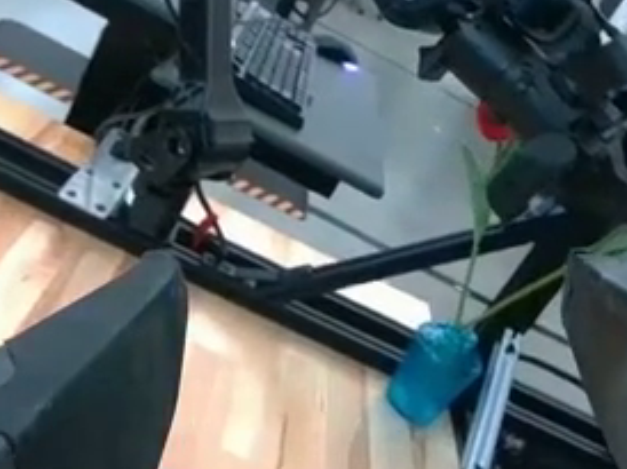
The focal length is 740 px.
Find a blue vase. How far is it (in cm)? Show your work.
Pixel: (431, 371)
Opposite edges: (404, 419), (466, 326)
Size in the image = √((466 - 404)² + (419 - 326)²) = 112 px
True size ≈ 10.9 cm
Depth = focal length × true size / size in the image = 740 × 10.9 / 112 = 72.0 cm
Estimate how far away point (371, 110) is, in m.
1.323
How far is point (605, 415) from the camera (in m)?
0.095
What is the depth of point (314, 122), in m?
1.114
